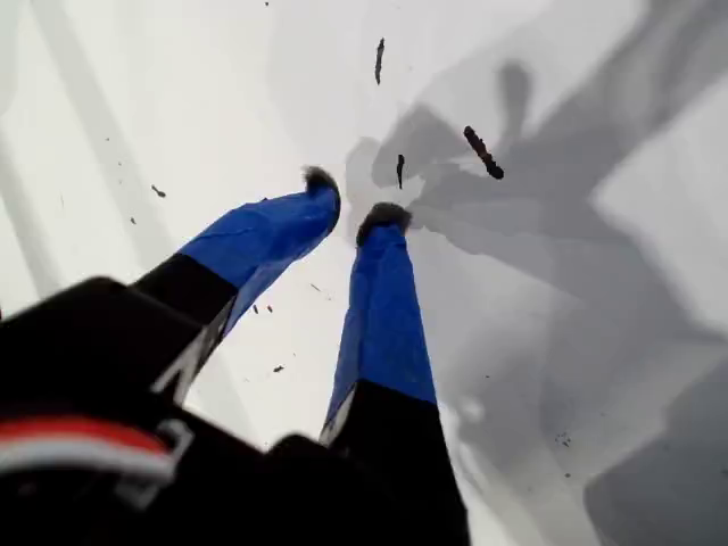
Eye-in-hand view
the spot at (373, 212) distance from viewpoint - 157 mm
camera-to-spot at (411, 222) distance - 150 mm
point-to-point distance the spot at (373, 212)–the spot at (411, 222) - 12 mm
